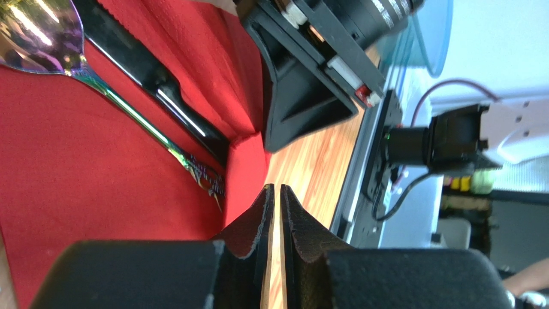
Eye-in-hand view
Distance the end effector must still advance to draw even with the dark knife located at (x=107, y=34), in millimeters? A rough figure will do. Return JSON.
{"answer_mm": 57}
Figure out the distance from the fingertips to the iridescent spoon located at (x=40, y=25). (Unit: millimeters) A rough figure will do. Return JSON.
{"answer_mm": 131}
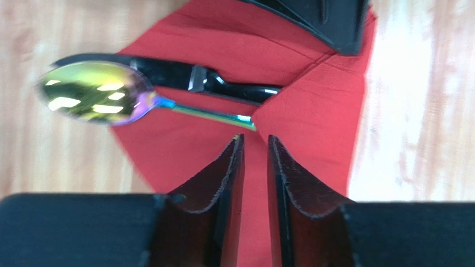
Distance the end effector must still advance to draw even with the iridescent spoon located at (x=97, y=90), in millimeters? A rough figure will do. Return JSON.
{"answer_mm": 41}
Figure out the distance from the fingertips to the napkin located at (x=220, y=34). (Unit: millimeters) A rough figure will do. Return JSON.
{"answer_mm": 93}
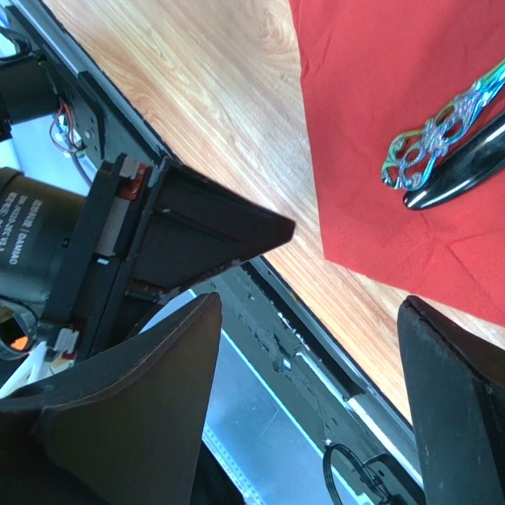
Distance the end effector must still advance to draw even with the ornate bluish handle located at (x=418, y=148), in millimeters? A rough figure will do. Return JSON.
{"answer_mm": 77}
